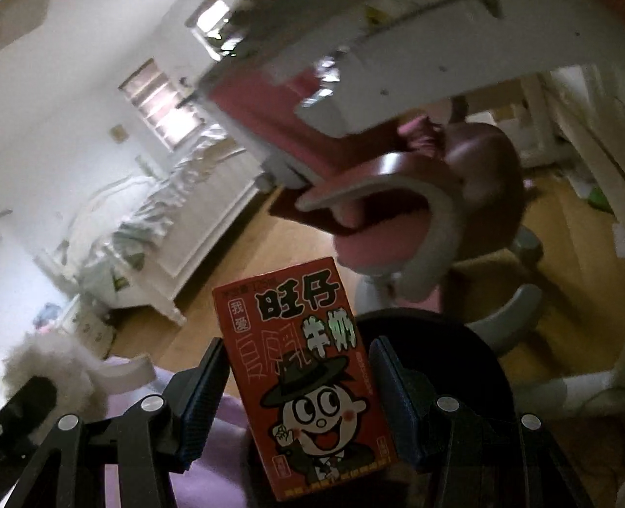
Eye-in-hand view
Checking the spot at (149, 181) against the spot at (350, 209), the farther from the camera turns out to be the spot at (149, 181).
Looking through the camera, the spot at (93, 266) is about 233.8 centimetres away.
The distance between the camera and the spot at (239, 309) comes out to 12.2 centimetres.
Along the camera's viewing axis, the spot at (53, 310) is 220.1 centimetres out.
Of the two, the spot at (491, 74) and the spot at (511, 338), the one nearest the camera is the spot at (491, 74).
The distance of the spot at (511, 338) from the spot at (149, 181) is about 424.3 centimetres.
